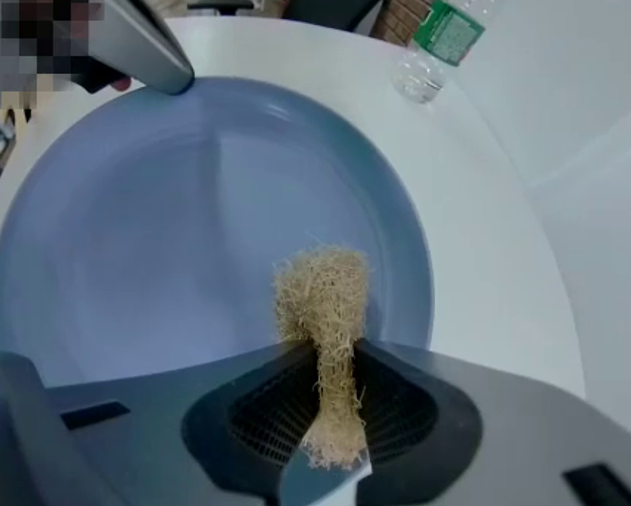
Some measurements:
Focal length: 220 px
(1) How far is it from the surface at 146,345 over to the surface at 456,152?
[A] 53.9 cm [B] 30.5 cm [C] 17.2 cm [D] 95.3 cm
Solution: B
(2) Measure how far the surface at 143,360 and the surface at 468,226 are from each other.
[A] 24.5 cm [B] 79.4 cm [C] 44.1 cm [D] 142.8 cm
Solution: A
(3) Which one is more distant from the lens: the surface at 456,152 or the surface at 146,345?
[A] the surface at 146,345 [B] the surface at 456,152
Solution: B
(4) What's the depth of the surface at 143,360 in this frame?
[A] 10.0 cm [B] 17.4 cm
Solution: A
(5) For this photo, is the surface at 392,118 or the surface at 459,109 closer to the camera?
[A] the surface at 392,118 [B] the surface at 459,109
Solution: A
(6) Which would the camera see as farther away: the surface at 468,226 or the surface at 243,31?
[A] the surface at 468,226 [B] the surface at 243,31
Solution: B
